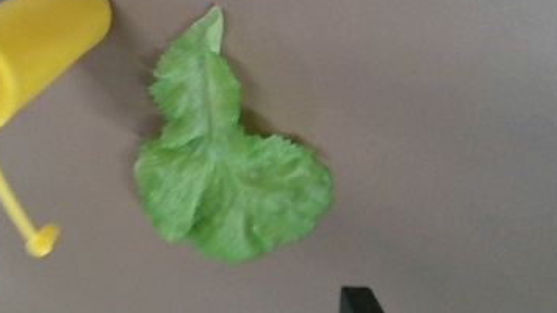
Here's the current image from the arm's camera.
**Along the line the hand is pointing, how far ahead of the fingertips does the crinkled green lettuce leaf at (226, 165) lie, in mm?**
Around 211 millimetres forward.

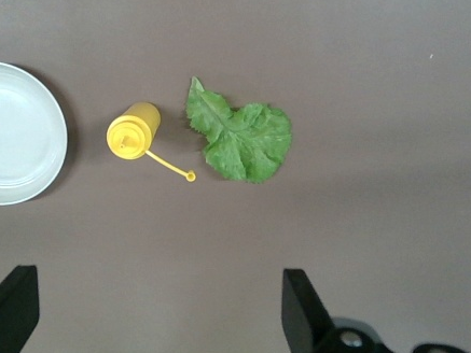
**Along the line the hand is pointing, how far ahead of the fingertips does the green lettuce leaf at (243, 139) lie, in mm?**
Around 402 millimetres forward.

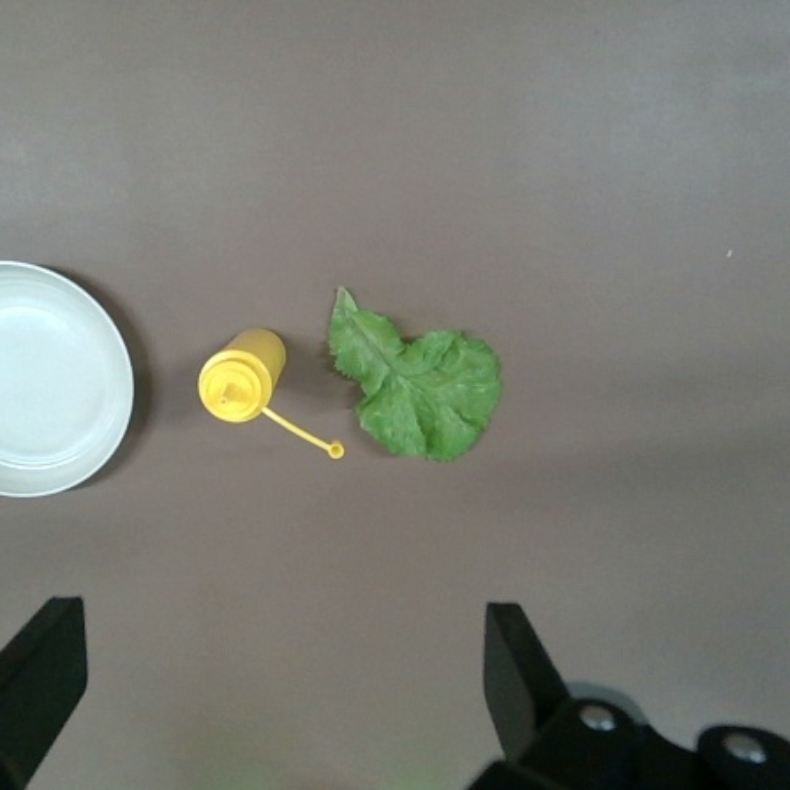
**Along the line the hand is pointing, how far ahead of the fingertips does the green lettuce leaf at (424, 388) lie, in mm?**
Around 402 millimetres forward.

